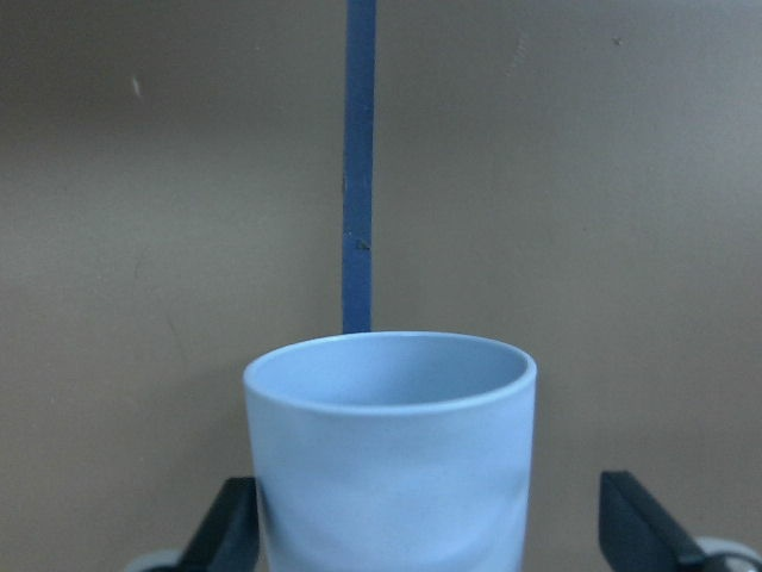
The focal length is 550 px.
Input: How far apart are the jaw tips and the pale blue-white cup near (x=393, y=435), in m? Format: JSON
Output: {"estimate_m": 0.040}
